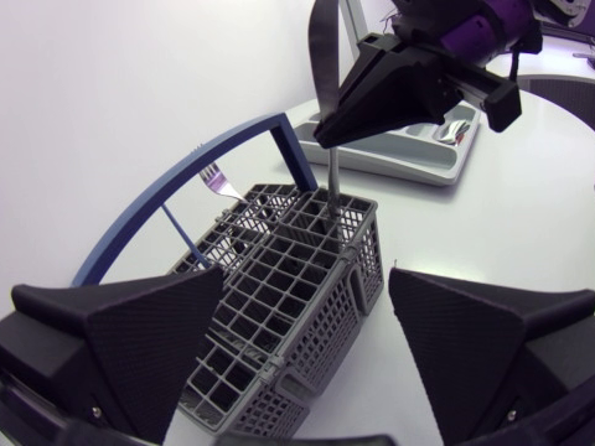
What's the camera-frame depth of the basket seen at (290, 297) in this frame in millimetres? 187 mm
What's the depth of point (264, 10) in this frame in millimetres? 744 mm
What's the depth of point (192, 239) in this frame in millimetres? 486 mm
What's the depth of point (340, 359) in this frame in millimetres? 246 mm
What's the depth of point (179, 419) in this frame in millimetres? 240 mm
